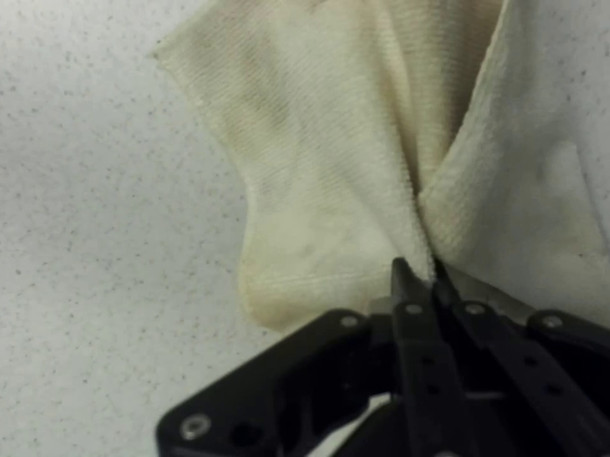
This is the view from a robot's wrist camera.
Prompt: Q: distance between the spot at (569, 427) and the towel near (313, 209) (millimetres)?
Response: Best guess: 124 mm.

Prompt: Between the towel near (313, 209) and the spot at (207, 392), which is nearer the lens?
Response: Going with the spot at (207, 392).

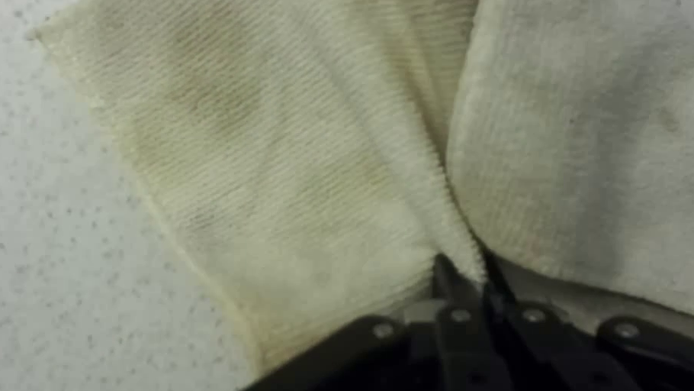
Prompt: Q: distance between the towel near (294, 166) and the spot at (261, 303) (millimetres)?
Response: Best guess: 44 mm.

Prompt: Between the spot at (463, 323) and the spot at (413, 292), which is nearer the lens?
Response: Going with the spot at (463, 323).

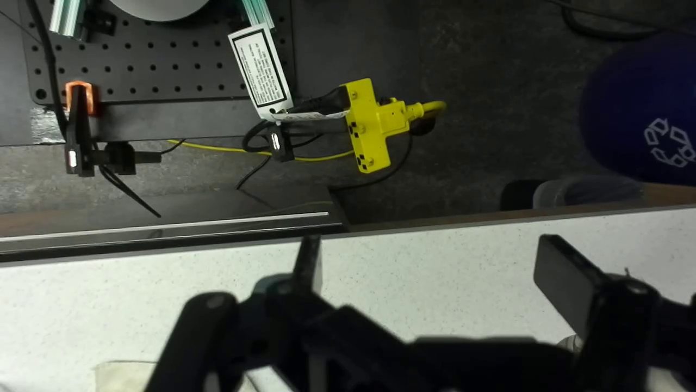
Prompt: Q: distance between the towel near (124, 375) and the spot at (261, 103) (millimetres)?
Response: Best guess: 364 mm.

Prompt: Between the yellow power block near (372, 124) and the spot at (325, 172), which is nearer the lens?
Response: Going with the yellow power block near (372, 124).

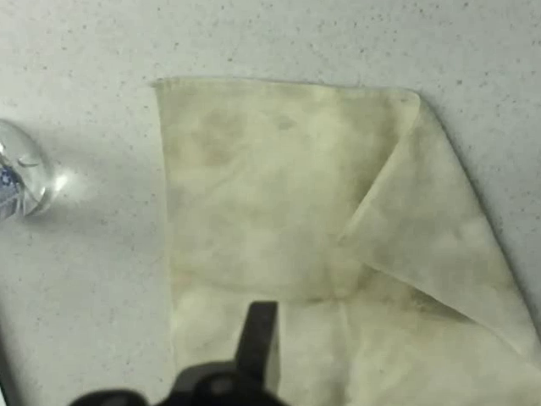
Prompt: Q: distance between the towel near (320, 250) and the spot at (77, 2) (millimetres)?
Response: Best guess: 220 mm.

